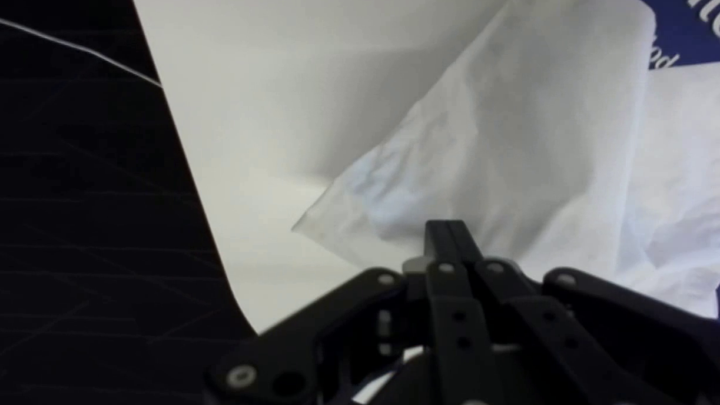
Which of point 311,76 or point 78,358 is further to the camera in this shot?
point 78,358

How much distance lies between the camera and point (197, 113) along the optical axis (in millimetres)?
236

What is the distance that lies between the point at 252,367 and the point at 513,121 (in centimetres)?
14.4

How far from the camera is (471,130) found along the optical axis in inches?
7.23

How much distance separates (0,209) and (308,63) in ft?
4.54

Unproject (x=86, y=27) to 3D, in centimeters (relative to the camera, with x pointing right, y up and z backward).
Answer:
(-58.0, 37.0, -92.4)

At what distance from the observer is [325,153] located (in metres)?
0.24

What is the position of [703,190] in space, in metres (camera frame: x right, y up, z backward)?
(0.164, 0.006, -0.205)

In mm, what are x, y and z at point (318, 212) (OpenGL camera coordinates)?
(-18, -4, -189)

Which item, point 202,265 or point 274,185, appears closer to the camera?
point 274,185

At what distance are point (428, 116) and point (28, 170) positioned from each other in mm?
1295

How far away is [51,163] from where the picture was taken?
111.1cm

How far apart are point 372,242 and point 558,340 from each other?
105mm

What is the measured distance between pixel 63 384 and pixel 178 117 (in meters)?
1.85

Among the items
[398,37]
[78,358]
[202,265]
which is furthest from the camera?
[78,358]

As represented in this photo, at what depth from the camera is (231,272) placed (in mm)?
290

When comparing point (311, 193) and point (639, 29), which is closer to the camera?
point (639, 29)

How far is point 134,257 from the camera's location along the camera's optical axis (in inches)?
48.95

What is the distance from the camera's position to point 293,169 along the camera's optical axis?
0.816 ft

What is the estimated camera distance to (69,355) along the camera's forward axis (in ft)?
5.01

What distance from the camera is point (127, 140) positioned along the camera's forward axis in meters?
1.05

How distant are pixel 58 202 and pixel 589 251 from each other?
134.3 centimetres

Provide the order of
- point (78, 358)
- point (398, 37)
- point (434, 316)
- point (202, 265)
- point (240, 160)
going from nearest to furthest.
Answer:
point (434, 316), point (398, 37), point (240, 160), point (202, 265), point (78, 358)
